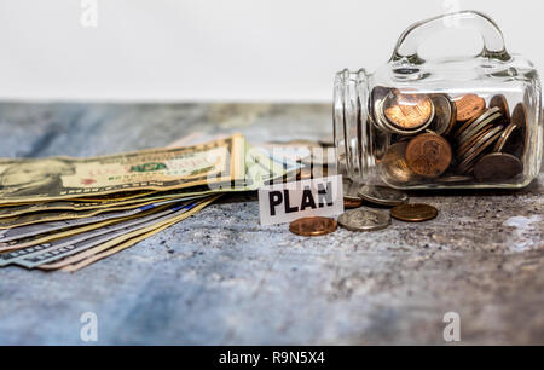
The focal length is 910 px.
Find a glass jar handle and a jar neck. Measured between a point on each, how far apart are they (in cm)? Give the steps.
Glass jar handle: at (457, 22), depth ≈ 38.2 cm
Jar neck: at (352, 125), depth ≈ 39.3 cm
Difference in the image plane ≈ 6.0 cm
Depth difference = 39.3 − 38.2 = 1.1 cm
Distance = √(difference in the image plane² + depth difference²) = √(6.0² + 1.1²) = 6.1 cm
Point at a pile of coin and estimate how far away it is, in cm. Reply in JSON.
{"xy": [449, 138], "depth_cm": 37.0}
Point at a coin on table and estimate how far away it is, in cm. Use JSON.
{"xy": [364, 220], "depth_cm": 36.7}
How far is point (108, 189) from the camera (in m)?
0.398
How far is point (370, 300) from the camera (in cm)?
31.3
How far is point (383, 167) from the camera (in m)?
0.388
